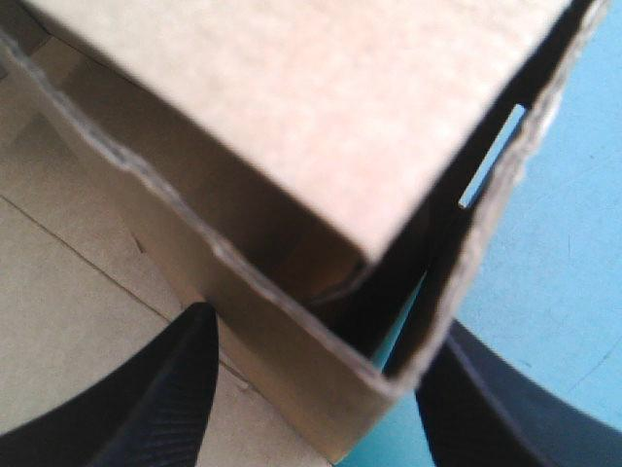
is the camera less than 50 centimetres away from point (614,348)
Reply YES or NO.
YES
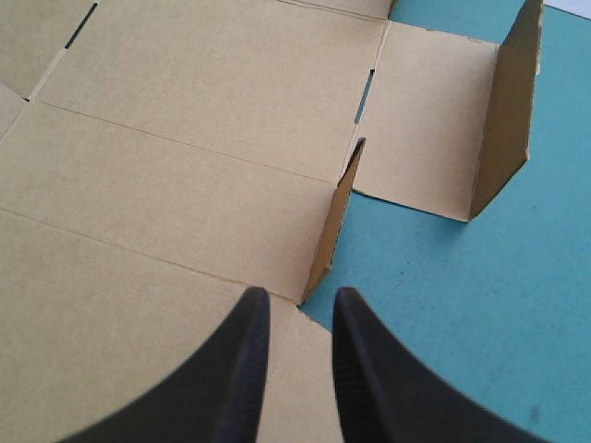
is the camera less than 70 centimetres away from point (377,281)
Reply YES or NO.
YES
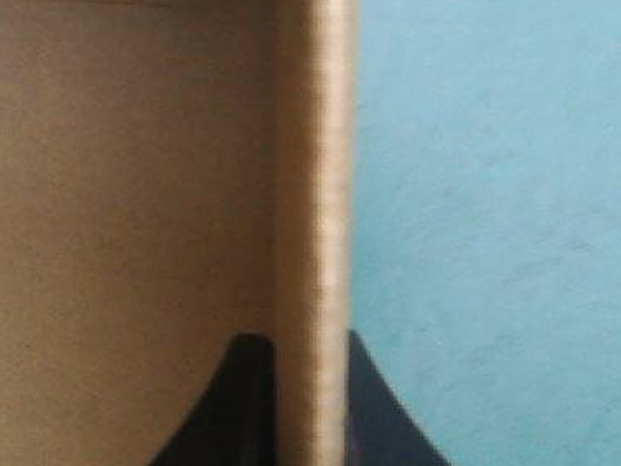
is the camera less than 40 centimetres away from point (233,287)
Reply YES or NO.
YES
